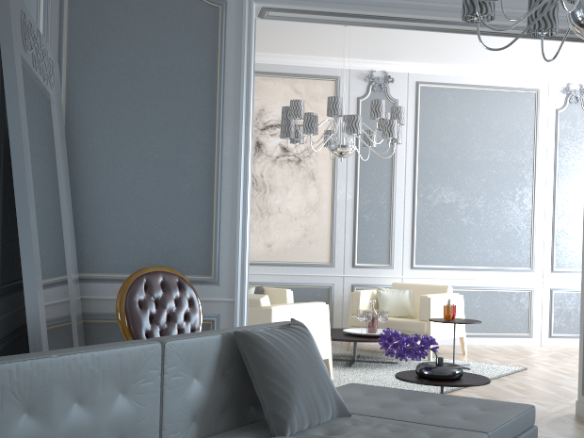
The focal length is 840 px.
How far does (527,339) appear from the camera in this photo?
329 inches

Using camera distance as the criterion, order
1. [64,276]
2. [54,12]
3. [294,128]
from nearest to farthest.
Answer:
[64,276] < [54,12] < [294,128]

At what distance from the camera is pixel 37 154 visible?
10.2ft

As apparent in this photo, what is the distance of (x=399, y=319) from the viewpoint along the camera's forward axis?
23.4ft

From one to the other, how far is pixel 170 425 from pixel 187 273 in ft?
6.20

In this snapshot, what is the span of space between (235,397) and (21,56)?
4.54ft

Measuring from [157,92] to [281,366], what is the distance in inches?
81.1

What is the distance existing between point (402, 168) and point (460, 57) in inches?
46.0

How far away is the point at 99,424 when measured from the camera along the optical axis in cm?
212

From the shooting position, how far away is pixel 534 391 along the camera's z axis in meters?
5.64

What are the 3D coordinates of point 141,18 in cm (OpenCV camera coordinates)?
(-75, -100, 422)

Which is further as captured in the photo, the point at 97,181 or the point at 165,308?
the point at 97,181

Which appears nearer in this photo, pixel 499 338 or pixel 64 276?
pixel 64 276

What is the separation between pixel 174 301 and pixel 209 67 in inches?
47.5

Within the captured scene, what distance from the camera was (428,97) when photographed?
8246mm

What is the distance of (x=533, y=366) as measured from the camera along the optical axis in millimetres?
6835

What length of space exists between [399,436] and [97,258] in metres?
2.10

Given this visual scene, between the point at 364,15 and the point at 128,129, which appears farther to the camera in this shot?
the point at 364,15

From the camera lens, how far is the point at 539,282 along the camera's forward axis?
8387 mm

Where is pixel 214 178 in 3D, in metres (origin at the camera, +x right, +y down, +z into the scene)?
(-0.39, -0.20, 4.26)

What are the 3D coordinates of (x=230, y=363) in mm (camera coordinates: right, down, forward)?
(-195, 456, 2630)

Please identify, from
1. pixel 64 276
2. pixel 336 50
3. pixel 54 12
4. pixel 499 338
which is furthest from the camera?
pixel 499 338

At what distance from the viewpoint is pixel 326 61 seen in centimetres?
807
